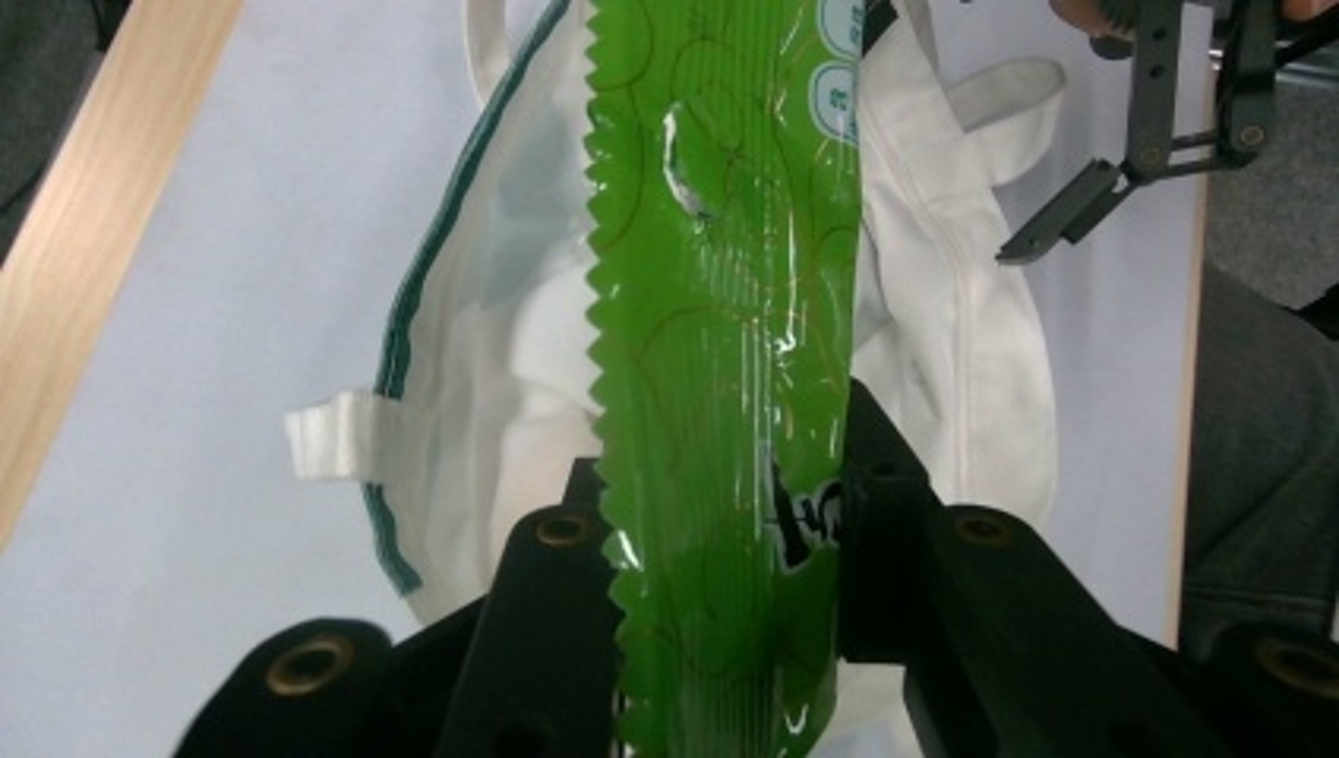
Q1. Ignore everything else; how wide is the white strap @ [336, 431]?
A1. Approximately 2.2 cm.

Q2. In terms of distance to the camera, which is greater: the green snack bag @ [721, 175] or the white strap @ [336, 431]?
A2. The white strap.

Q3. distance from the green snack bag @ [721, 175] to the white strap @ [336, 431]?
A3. Approximately 15.4 cm.

